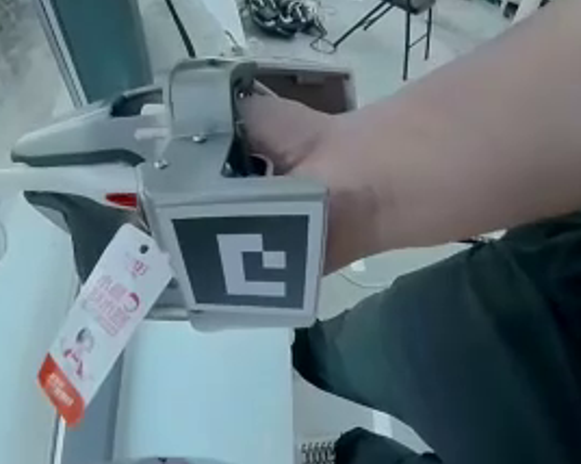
How far from the camera would you say the surface at column 102, row 248 is? about 0.15 m
Quick one: the surface at column 360, row 252 nearer the lens than the surface at column 287, row 367? yes
Need to know if the surface at column 378, row 107 is further from the camera than the surface at column 217, row 339. no
How much deeper does the surface at column 37, row 14 sit in the image than the surface at column 98, row 187? about 0.21 m
how far between the surface at column 360, row 252 and the surface at column 217, row 339 about 0.46 m
